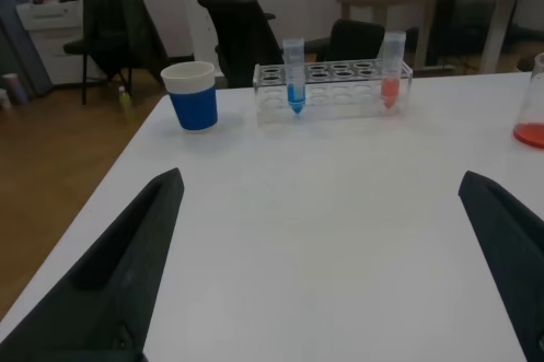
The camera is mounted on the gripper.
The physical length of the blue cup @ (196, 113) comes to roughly four inches.
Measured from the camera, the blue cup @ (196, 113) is twenty-one inches away.
